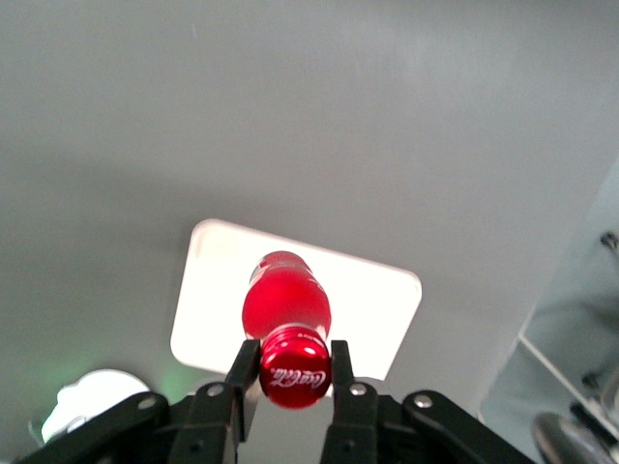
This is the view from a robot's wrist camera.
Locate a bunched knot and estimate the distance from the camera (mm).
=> bunched knot not visible
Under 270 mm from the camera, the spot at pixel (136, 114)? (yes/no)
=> no
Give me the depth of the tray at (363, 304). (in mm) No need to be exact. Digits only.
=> 625
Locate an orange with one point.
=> not in the image
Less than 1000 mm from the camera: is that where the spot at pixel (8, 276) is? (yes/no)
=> yes
